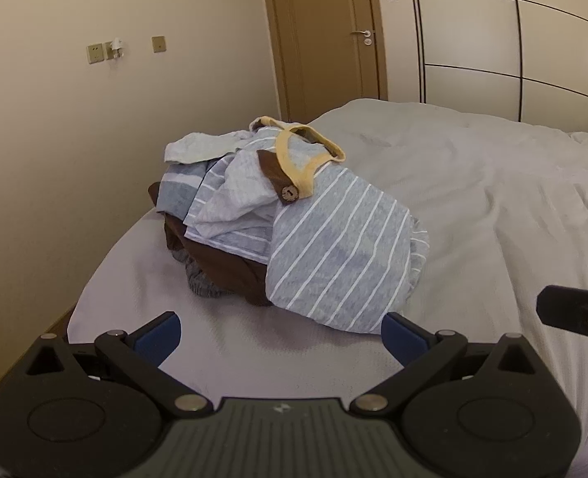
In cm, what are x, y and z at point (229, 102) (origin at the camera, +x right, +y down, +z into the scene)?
(-38.2, -82.0, 170.1)

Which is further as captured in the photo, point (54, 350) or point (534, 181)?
point (534, 181)

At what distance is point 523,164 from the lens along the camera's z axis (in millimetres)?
661

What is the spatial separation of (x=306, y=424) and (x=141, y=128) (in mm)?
1442

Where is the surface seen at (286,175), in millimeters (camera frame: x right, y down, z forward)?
(-6, -55, 261)

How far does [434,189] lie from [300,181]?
368mm

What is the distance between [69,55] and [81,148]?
1.285 ft

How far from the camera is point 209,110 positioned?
1.56 m

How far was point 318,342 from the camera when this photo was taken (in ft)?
0.85

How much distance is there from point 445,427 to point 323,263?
0.698ft

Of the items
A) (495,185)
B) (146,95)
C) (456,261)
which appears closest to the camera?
(456,261)

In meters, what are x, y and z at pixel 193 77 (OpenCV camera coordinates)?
(-0.520, -0.850, 1.397)

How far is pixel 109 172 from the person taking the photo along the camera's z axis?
1116 mm

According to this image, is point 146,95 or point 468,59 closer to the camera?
point 146,95

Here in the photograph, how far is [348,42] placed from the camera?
1.78 metres

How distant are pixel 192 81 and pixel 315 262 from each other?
4.993 ft

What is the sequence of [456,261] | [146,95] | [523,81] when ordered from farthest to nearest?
[523,81] → [146,95] → [456,261]

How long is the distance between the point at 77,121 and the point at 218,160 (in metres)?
1.03

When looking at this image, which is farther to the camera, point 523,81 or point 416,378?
point 523,81

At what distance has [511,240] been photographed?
36.9 cm

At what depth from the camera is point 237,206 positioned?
259 mm

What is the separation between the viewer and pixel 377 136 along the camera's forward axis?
742mm

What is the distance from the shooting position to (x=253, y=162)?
275mm
